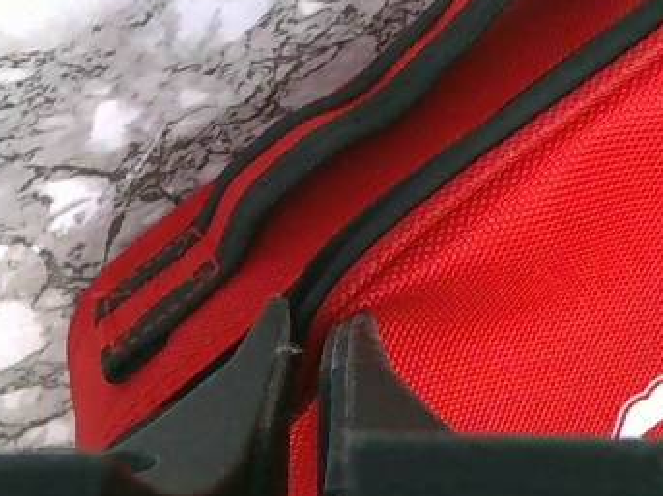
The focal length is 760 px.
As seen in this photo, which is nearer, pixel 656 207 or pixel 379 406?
pixel 379 406

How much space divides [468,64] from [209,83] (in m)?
0.079

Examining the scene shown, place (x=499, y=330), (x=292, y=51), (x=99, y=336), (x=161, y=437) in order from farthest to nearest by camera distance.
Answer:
(x=292, y=51) > (x=99, y=336) > (x=499, y=330) > (x=161, y=437)

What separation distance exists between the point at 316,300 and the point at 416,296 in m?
0.020

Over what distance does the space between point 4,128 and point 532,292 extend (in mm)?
140

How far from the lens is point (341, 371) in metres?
0.106

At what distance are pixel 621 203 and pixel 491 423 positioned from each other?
0.054 m

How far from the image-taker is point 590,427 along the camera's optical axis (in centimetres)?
17.4

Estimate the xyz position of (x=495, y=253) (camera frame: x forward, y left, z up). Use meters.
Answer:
(0.148, -0.032, -0.001)

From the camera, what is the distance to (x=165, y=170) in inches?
8.56

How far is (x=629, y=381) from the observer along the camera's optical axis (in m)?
0.174

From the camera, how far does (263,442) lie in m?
0.084

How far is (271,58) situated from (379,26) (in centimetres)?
3.4

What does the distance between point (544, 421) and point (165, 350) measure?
3.35 inches

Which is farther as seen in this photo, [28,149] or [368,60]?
[368,60]

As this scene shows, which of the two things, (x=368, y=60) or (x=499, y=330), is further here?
(x=368, y=60)

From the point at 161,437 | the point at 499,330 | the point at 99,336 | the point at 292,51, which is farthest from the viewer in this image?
the point at 292,51

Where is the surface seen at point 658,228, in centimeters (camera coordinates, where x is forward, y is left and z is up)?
(16.1, -7.1, 0.4)

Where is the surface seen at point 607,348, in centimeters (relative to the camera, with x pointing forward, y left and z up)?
(16.8, -6.2, -2.2)

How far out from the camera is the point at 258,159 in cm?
17.8

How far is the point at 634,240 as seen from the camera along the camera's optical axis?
160 mm

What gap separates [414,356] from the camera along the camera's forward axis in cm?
14.9

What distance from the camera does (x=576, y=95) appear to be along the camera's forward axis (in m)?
0.144
